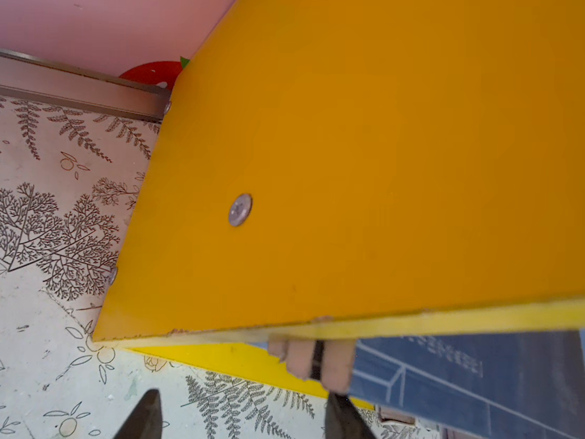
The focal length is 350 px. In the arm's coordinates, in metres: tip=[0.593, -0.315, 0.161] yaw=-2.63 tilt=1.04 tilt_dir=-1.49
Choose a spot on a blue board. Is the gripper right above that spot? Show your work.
Blue board: at (502, 387)
Spot straight below the gripper: (92, 396)
Gap right in the picture ≈ 0.092 m
Gap up in the picture ≈ 0.004 m
Picture right, in the arm's axes = (cos(yaw), sin(yaw)) = (cos(-2.63), sin(-2.63)) = (-0.872, -0.490)
Picture up, in the arm's axes = (-sin(yaw), cos(yaw)) = (0.490, -0.872)
Move = gap right × picture right + gap up × picture up = 0.092 × (-0.872, -0.490) + 0.004 × (0.490, -0.872) = (-0.078, -0.049) m
New position = tip + move = (0.593, -0.315) + (-0.078, -0.049) = (0.515, -0.364) m
Distance to move = √((-0.078)² + (-0.049)²) = 0.092 m
Lined up (within 0.02 m)? 0.092 ≥ 0.02, so no
